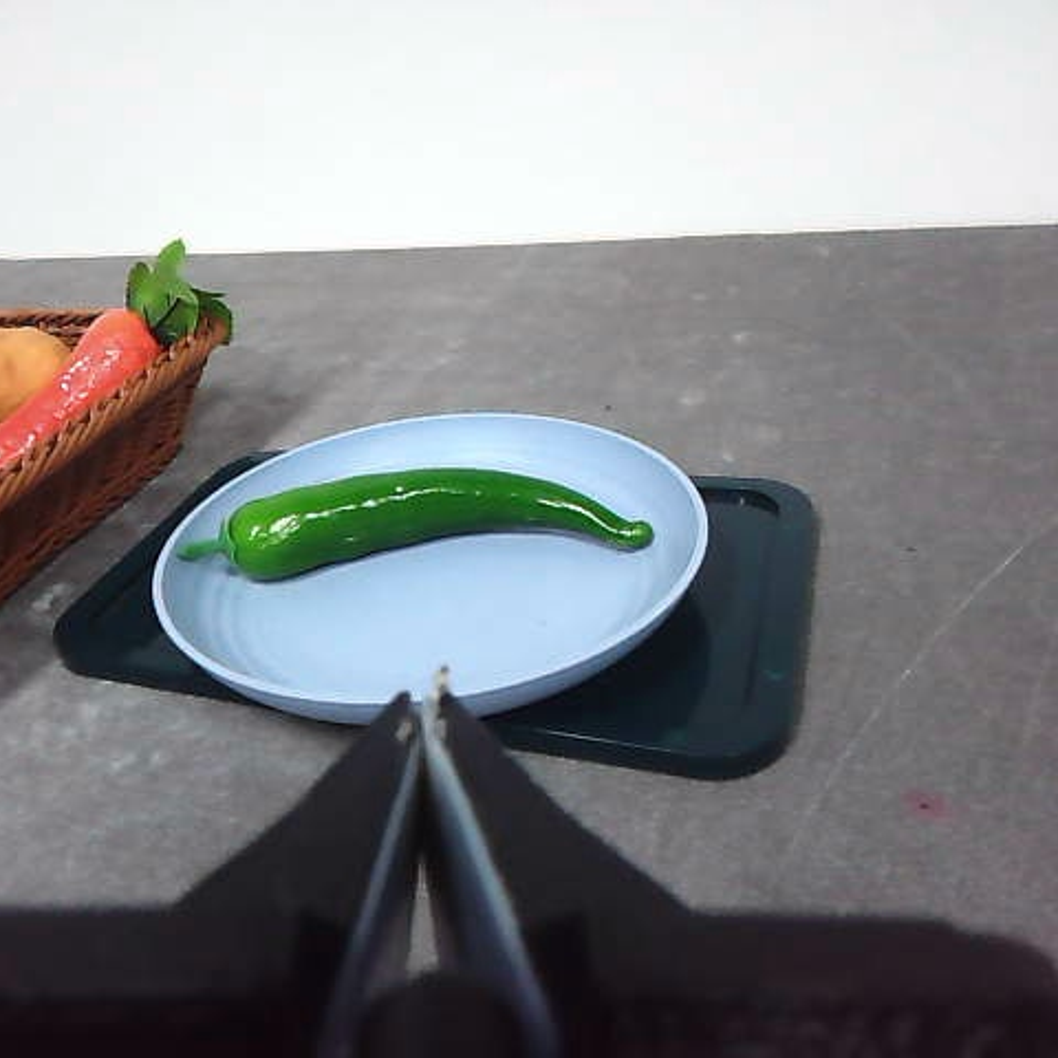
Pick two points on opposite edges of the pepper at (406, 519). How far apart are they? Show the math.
Actual size ~ 14.4 cm
Endpoints: (219, 536), (599, 503)
Size in pixels = sqrt((599 - 219)**2 + (536 - 503)**2) = 381 px
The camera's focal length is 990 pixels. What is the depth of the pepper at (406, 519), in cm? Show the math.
Depth = focal length * actual size / size in pixels = 990 * 14.4 / 381 = 37.4 cm
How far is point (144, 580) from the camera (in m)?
0.404
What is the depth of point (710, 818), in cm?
26.6
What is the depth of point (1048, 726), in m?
0.278
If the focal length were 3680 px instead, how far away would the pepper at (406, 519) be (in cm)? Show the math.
Depth = focal length * actual size / size in pixels = 3680 * 14.4 / 381 = 139.1 cm
